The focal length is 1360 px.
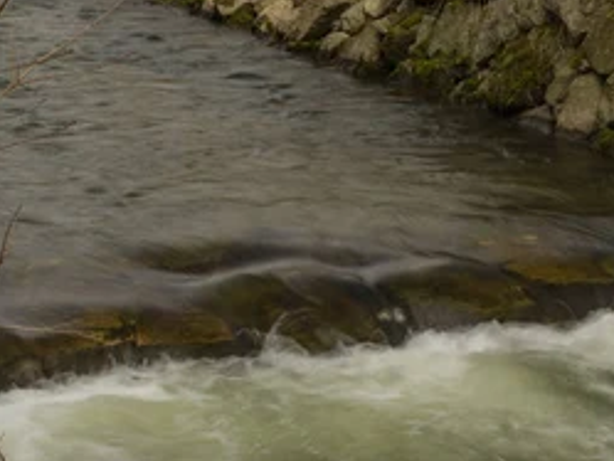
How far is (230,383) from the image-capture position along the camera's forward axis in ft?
22.5

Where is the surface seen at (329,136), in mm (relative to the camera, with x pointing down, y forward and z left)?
(-759, 10949, -180)

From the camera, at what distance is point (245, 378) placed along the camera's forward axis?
6945 mm

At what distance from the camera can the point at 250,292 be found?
757cm

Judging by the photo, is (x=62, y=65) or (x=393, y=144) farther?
(x=62, y=65)

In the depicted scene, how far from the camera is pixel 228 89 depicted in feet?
40.7

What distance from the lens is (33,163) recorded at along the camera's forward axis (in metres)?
9.84

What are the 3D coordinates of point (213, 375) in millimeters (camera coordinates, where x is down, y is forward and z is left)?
(738, 6923, 476)

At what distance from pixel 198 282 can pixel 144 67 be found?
5.94m

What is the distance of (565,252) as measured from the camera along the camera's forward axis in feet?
27.8

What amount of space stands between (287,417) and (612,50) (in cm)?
538

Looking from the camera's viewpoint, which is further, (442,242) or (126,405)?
(442,242)

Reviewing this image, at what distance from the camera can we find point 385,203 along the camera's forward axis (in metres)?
9.20

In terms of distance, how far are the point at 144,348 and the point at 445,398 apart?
1556 millimetres

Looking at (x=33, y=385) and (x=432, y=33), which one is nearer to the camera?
(x=33, y=385)

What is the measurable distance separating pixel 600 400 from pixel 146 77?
6954mm

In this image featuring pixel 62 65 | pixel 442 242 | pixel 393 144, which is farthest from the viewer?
pixel 62 65

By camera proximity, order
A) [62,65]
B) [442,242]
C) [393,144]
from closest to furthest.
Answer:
[442,242], [393,144], [62,65]

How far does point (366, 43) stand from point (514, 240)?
498 centimetres

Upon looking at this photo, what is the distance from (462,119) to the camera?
37.9 ft

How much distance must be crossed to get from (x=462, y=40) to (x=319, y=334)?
18.0ft

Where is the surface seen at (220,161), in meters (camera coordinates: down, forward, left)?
(-0.51, 10.07, 0.64)

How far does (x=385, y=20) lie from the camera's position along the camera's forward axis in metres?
13.1
